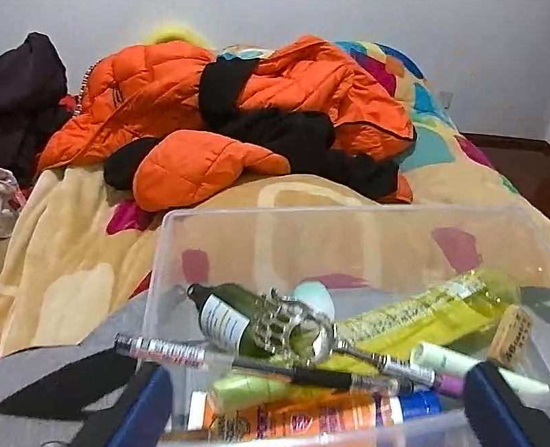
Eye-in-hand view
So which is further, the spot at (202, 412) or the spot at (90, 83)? spot at (90, 83)
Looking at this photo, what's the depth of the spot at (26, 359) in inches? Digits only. 9.5
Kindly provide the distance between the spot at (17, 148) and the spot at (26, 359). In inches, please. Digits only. 28.4
